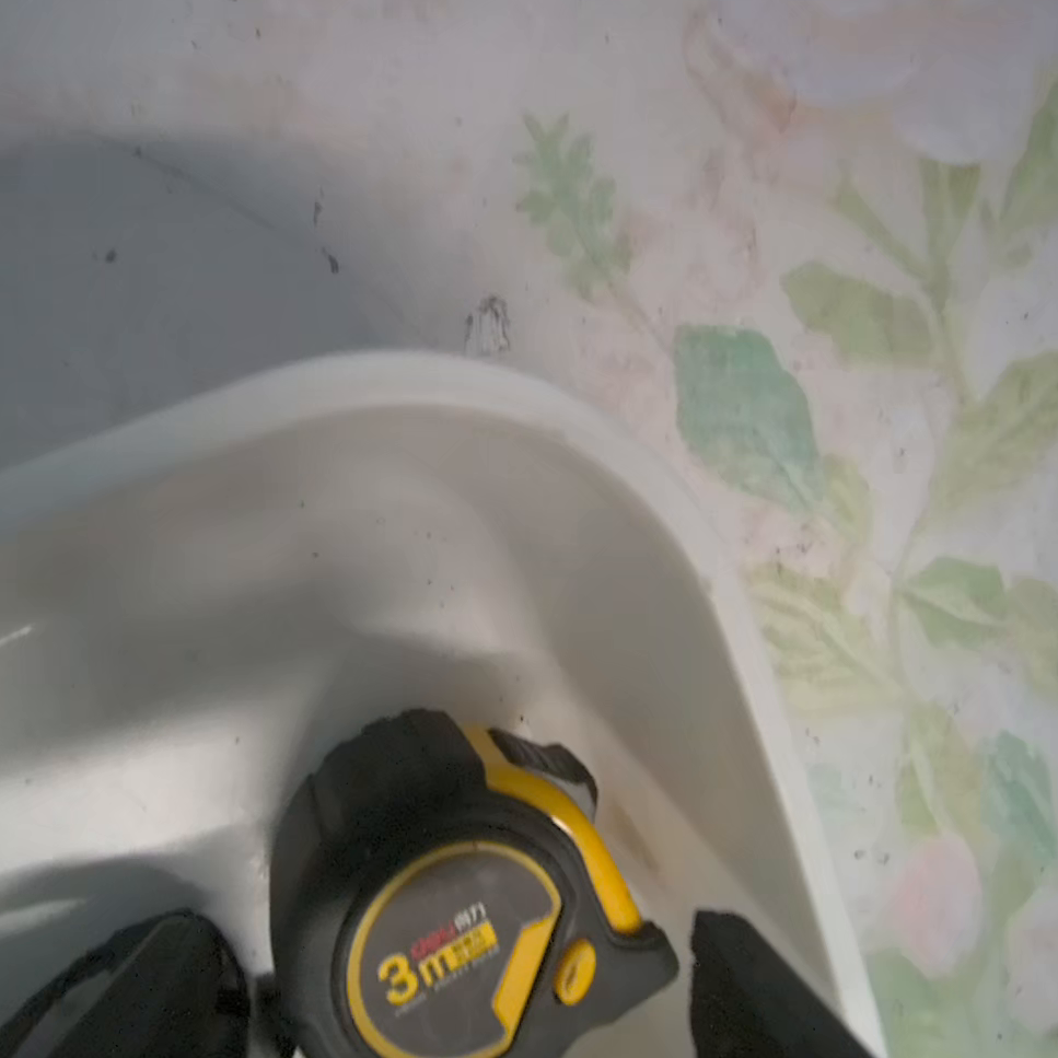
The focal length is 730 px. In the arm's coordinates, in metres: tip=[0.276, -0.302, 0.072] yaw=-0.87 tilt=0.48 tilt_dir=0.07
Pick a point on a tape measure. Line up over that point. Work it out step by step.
Tape measure: at (462, 941)
Spot straight below the gripper: (407, 842)
Offset right in the picture ≈ 0.008 m
Offset up in the picture ≈ -0.016 m
Picture right, in the arm's axes = (cos(yaw), sin(yaw)) = (cos(-0.87), sin(-0.87)) = (0.645, -0.764)
Picture up, in the arm's axes = (-sin(yaw), cos(yaw)) = (0.764, 0.645)
Move = offset right * picture right + offset up * picture up = 0.008 * (0.645, -0.764) + (-0.016) * (0.764, 0.645) = (-0.007, -0.016) m
Target = tip + move = (0.276, -0.302) + (-0.007, -0.016) = (0.269, -0.318) m
Length of the move = sqrt((-0.007)^2 + (-0.016)^2) = 0.017 m
Already lined up (within 0.02 m)? 0.017 < 0.02, so yes
